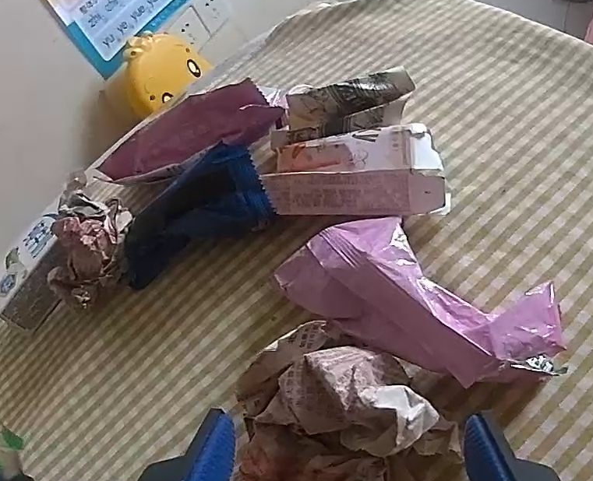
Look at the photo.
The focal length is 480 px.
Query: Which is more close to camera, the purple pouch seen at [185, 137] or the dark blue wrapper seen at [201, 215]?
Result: dark blue wrapper
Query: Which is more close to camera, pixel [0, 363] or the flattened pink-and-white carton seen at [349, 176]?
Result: flattened pink-and-white carton seen at [349, 176]
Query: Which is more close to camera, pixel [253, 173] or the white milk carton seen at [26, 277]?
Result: pixel [253, 173]
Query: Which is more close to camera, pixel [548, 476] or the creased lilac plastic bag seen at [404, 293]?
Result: pixel [548, 476]
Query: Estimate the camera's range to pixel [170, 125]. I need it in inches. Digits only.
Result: 12.6
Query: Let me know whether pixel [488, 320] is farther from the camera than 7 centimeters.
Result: yes
